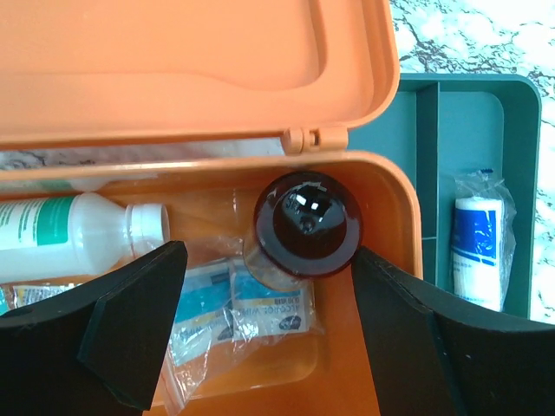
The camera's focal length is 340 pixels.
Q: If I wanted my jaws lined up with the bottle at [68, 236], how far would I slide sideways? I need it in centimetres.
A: left: 10cm
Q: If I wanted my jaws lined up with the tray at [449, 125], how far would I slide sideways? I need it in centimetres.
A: right: 13cm
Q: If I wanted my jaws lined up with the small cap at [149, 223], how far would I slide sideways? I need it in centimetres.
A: left: 6cm
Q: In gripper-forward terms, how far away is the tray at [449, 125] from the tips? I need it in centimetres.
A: 13cm
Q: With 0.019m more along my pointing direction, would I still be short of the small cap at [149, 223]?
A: yes
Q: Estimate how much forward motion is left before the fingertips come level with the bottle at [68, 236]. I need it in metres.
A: 0.02m
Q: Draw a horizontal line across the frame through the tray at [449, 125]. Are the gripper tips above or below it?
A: below
